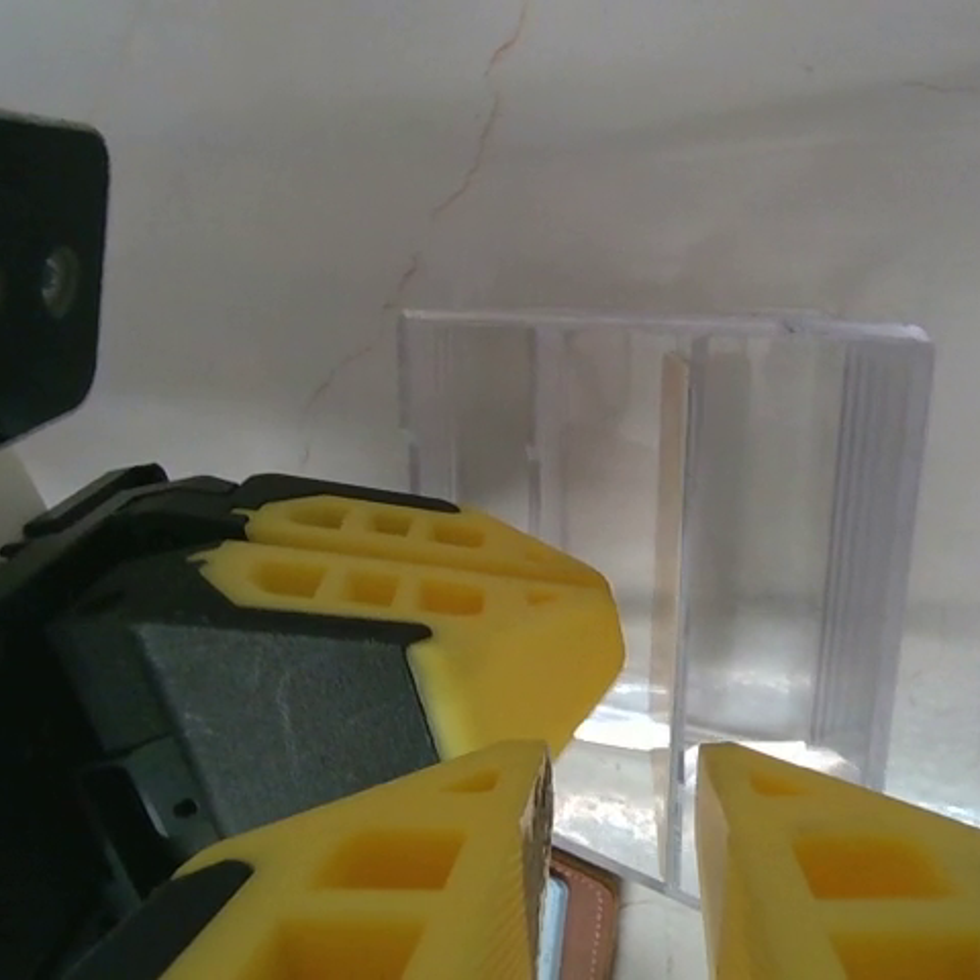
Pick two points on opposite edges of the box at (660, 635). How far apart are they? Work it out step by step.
True size ≈ 14.9 cm
Edges: (657, 888), (666, 319)
Size in the image = sqrt((666 - 657)^2 + (888 - 319)^2) = 569 px
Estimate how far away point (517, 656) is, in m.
0.12
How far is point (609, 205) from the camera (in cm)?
18.5
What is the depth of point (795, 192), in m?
0.17
